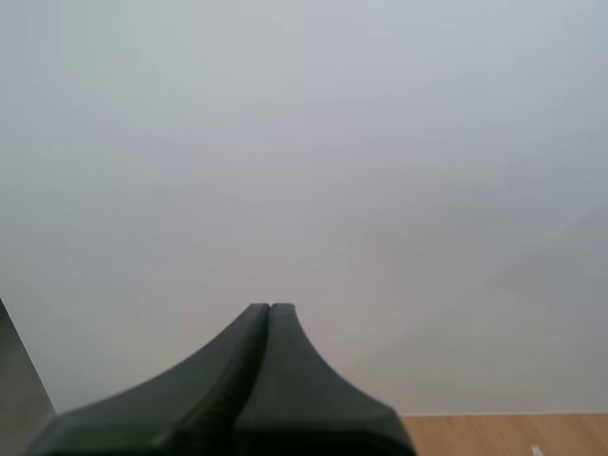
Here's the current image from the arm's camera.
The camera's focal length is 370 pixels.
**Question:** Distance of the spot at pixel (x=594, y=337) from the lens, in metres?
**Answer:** Its depth is about 0.559 m.

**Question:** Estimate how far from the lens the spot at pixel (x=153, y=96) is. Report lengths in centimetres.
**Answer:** Close to 41.2 cm.

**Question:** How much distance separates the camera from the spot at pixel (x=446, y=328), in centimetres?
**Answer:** 55.2 cm from the camera.

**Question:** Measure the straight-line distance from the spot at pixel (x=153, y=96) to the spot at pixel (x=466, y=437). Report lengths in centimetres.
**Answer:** Roughly 63.8 cm.

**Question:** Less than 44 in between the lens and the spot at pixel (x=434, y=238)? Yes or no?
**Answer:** yes

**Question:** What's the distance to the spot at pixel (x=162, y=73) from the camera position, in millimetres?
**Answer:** Roughly 402 mm from the viewpoint.

